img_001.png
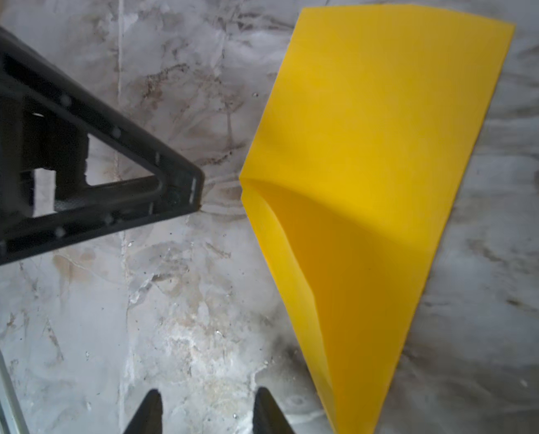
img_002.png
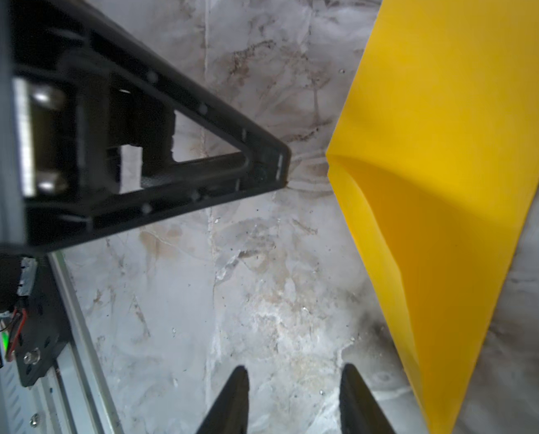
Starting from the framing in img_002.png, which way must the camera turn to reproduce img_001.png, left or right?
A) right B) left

A

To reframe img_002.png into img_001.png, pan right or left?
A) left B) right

B

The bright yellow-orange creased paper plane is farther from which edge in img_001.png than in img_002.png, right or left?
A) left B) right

B

